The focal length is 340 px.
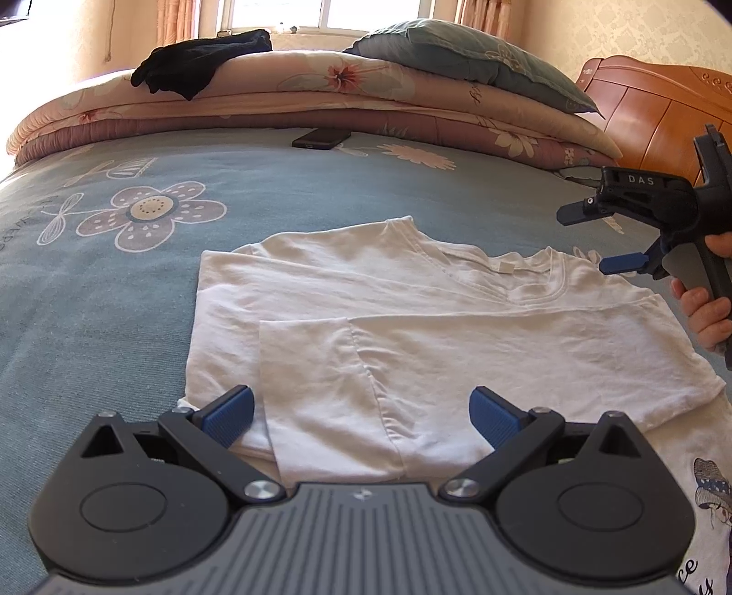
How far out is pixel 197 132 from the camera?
620 mm

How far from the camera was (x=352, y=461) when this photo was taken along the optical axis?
13.1cm

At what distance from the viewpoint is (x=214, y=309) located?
0.615 feet

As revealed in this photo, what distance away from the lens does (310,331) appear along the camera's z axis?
182 millimetres

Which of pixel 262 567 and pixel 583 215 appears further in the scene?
pixel 583 215

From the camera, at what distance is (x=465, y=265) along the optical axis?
29.1 centimetres

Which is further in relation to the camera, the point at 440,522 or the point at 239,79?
the point at 239,79

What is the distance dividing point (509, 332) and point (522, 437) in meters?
0.163

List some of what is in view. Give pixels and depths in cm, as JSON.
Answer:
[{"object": "stacked pink floral quilts", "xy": [320, 101], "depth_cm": 66.8}, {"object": "white cotton T-shirt", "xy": [412, 330], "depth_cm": 20.4}, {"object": "dark flat phone", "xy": [323, 137], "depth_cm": 60.7}, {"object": "teal flower-printed bedspread", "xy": [137, 298], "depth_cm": 20.2}, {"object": "black garment", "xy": [201, 69], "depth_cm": 53.5}]

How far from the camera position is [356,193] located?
38.5 cm

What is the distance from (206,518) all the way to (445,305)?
21.0cm

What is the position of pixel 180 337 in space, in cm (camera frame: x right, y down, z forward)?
(-10.7, 1.7, 18.1)

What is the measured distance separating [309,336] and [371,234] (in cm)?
14.2

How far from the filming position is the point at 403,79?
0.658m

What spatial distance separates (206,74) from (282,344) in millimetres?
716

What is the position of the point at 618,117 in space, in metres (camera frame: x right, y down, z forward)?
(1.052, -0.784, 0.930)

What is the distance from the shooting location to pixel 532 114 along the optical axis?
0.728 metres

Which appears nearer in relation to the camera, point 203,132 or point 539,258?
point 539,258
